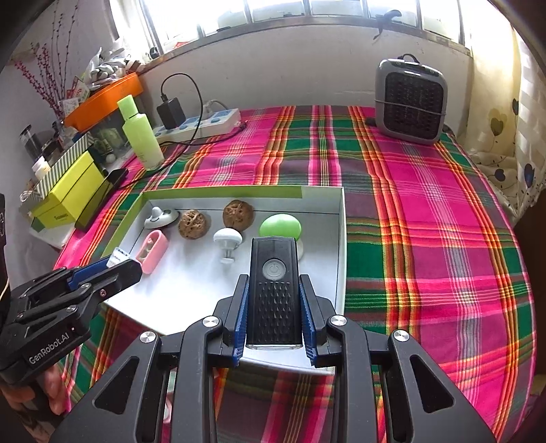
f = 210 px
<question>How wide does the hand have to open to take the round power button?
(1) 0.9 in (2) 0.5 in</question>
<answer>2</answer>
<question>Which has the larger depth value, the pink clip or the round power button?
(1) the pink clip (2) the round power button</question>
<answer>1</answer>
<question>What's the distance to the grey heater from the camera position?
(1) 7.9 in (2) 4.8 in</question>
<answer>1</answer>
